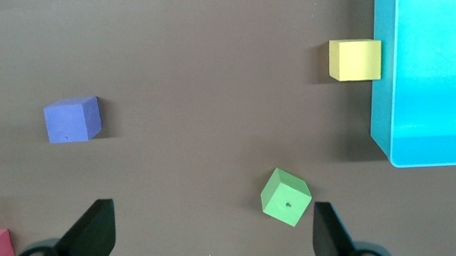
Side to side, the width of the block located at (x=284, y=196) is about 3 in.
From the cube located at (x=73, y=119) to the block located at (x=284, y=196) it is 14 in.
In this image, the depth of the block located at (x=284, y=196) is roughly 22 in.
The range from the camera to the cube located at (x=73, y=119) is 21 in.
